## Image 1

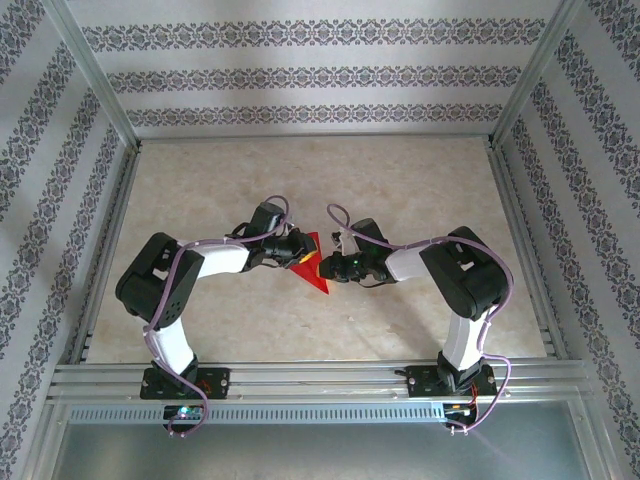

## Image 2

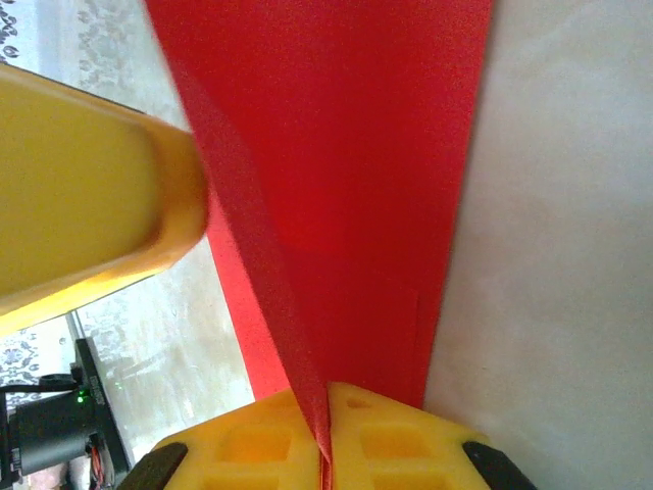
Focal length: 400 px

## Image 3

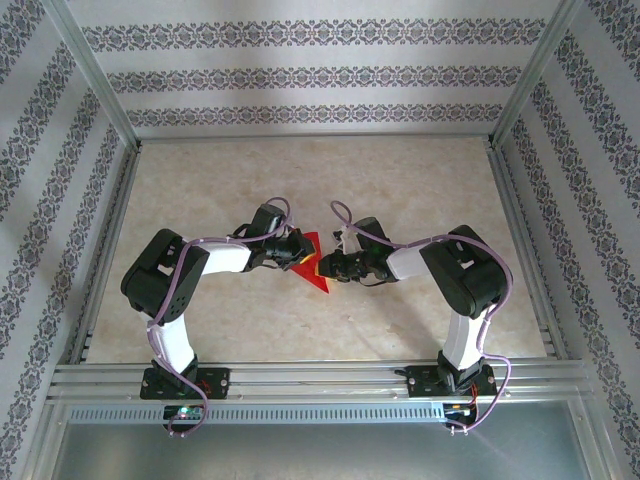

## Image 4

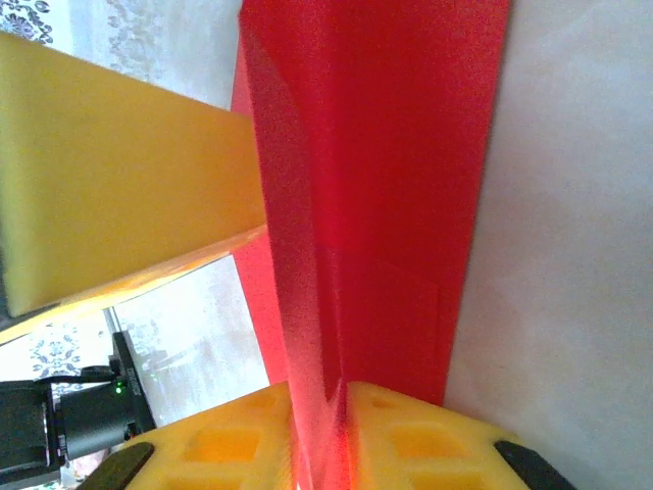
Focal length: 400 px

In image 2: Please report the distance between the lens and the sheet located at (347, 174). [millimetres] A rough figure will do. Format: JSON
{"estimate_mm": 84}
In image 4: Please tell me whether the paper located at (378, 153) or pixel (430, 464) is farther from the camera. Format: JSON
{"estimate": "paper located at (378, 153)"}
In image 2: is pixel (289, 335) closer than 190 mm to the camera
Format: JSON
{"estimate": true}
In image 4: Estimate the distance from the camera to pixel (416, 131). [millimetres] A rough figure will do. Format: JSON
{"estimate_mm": 77}
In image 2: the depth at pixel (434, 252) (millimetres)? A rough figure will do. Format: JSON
{"estimate_mm": 75}
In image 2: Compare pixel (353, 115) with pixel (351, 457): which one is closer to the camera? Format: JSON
{"estimate": "pixel (351, 457)"}
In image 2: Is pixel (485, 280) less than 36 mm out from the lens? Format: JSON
{"estimate": false}
